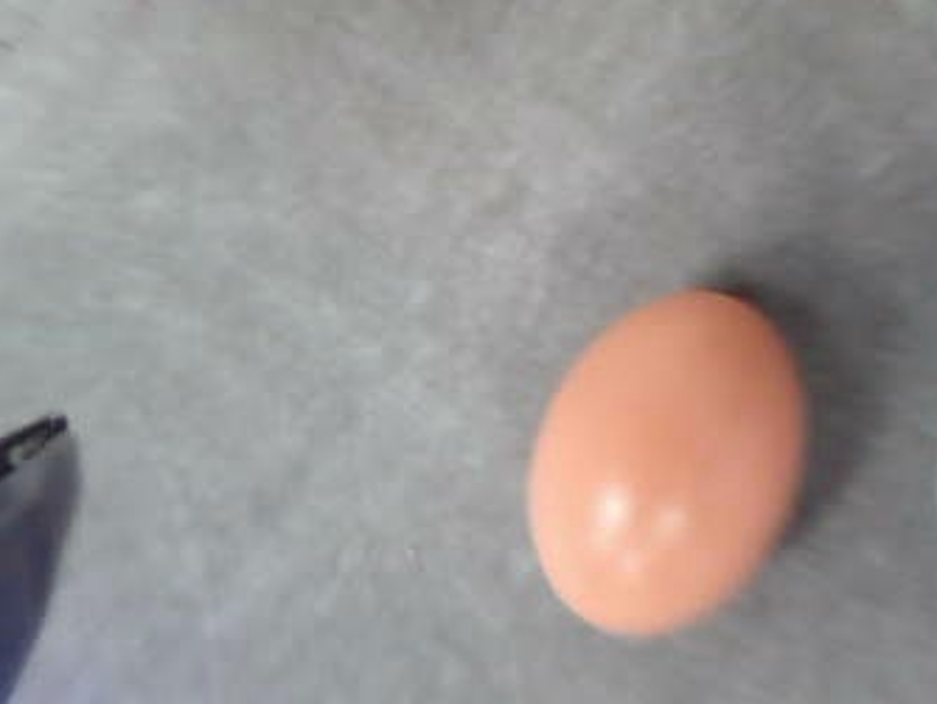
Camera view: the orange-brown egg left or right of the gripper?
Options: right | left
right
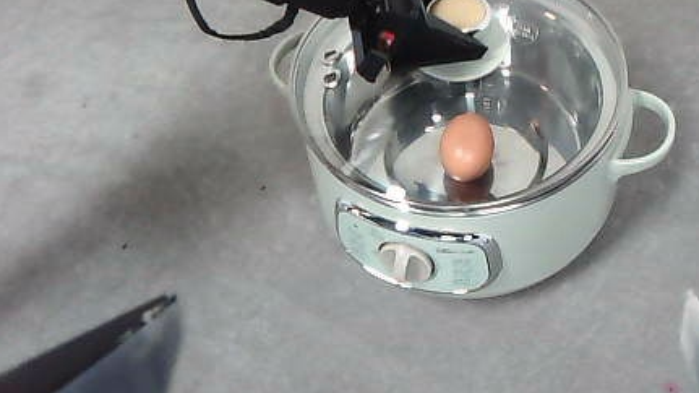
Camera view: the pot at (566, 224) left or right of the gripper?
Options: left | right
right
